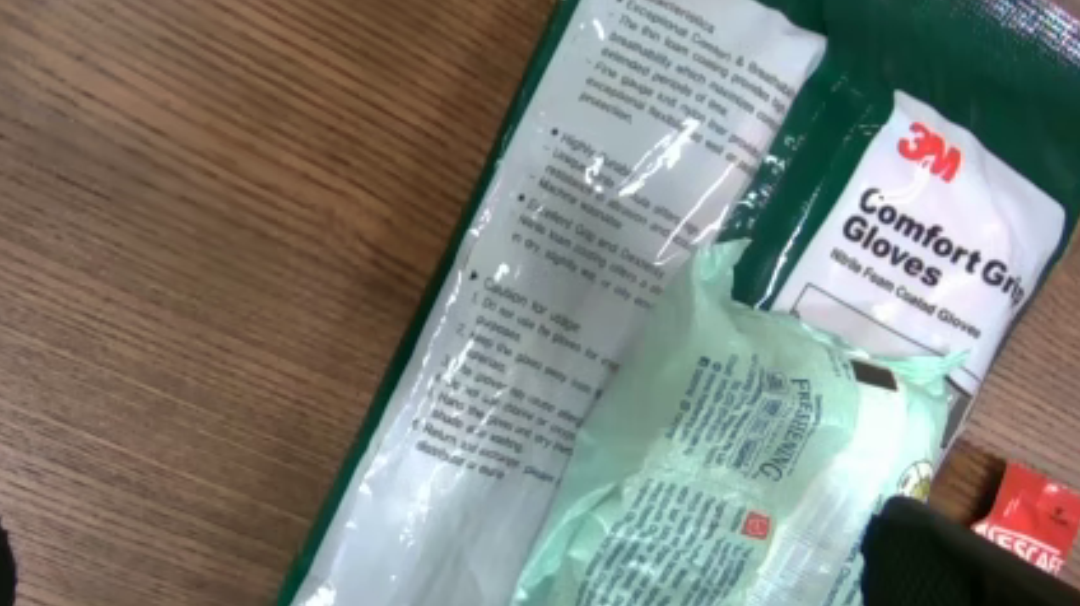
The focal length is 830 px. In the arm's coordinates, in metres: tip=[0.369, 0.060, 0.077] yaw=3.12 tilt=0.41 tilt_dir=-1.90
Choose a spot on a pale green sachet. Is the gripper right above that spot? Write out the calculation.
Pale green sachet: at (760, 431)
Where the gripper would land: (387, 383)
Offset right in the picture ≈ 0.065 m
Offset up in the picture ≈ -0.001 m
Picture right, in the arm's axes = (cos(yaw), sin(yaw)) = (cos(3.12), sin(3.12)) = (-1.000, 0.022)
Picture up, in the arm's axes = (-sin(yaw), cos(yaw)) = (-0.022, -1.000)
Move = offset right × picture right + offset up × picture up = 0.065 × (-1.000, 0.022) + (-0.001) × (-0.022, -1.000) = (-0.065, 0.002) m
New position = tip + move = (0.369, 0.060) + (-0.065, 0.002) = (0.304, 0.062) m
Distance to move = √((-0.065)² + 0.002²) = 0.065 m
Lined up (within 0.02 m)? 0.065 ≥ 0.02, so no
